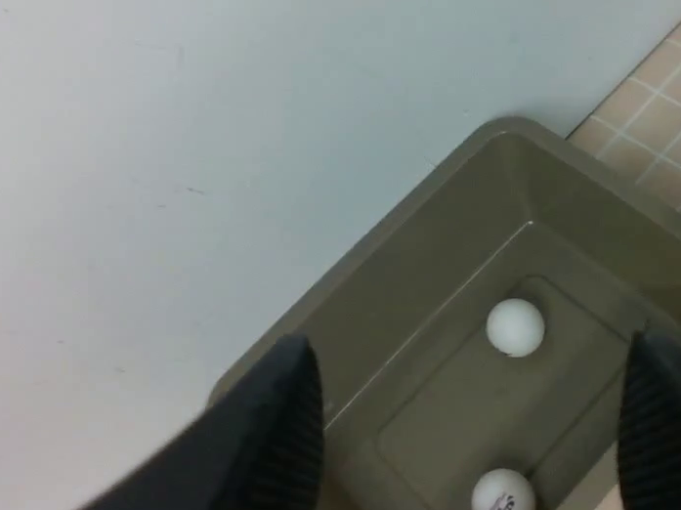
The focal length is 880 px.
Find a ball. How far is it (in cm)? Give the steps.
Position in the image: (514, 321)
Edge pixels: (495, 307), (536, 348)
Size in the image = sqrt((536 - 495)**2 + (348 - 307)**2) = 58 px
Actual size ~ 3.8 cm
Distance from the camera = focal length * actual size / size in the image = 880 * 3.8 / 58 = 57.7 cm
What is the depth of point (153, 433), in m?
0.555
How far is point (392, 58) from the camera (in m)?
0.529
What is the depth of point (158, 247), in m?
0.479
